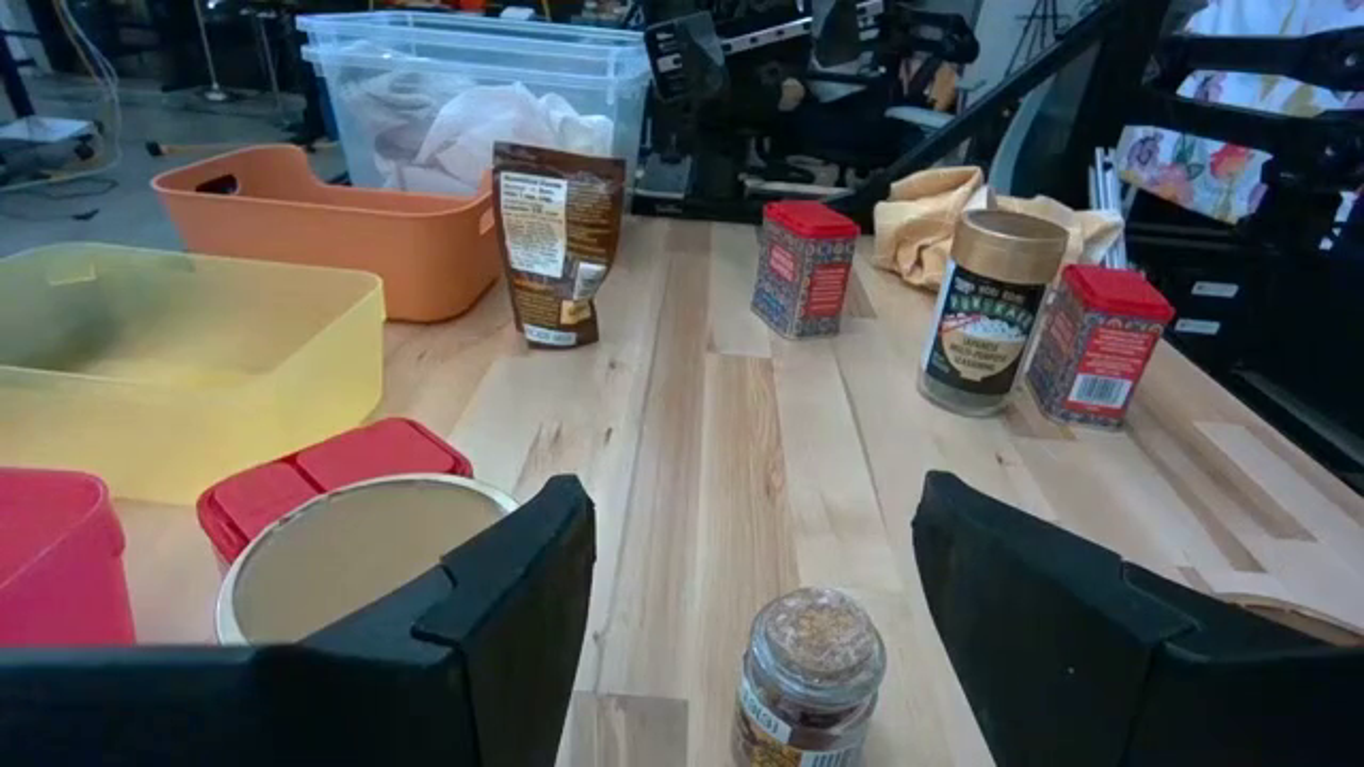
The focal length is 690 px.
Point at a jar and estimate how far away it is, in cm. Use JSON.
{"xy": [808, 680], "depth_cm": 19.1}
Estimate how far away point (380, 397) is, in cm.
38.8
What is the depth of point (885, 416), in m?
0.417
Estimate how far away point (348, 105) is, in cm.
54.7
